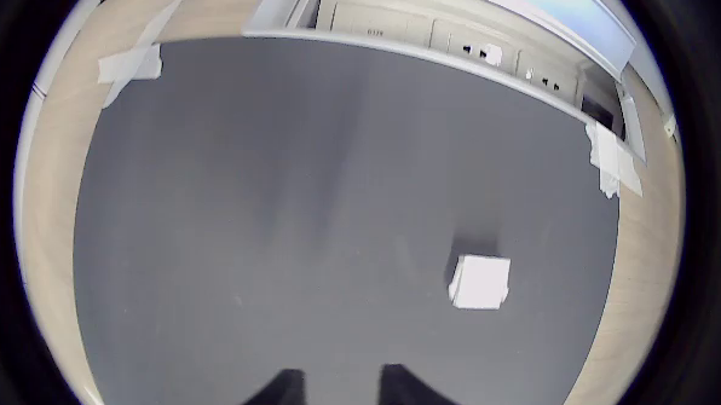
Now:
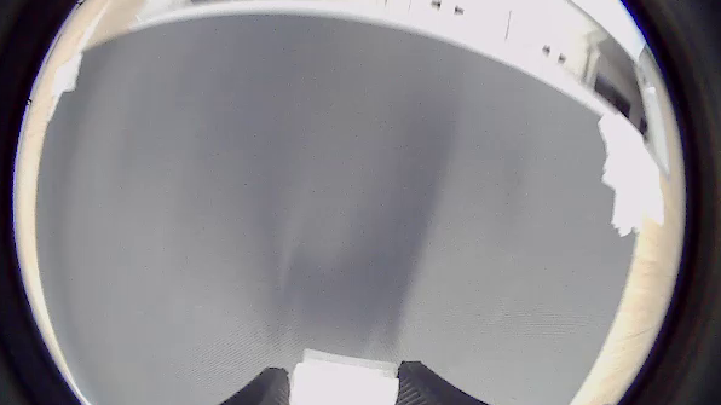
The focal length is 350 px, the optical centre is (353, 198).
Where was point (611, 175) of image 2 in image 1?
[596, 160]
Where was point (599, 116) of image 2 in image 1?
[586, 123]
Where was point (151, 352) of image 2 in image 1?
[291, 315]
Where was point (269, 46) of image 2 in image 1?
[400, 78]
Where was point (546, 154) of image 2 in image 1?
[556, 148]
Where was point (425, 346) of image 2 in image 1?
[508, 262]
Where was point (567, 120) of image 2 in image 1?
[566, 128]
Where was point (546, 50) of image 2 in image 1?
[545, 80]
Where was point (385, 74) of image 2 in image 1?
[472, 103]
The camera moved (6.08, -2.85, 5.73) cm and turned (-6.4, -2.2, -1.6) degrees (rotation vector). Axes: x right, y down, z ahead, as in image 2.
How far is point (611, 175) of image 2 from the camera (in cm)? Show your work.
In image 1: (596, 160)
Lens distortion: too large to triangulate
Estimated depth: about 9.3 cm
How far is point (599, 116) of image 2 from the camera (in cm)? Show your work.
In image 1: (586, 123)
Lens distortion: too large to triangulate
Estimated depth: about 9.4 cm
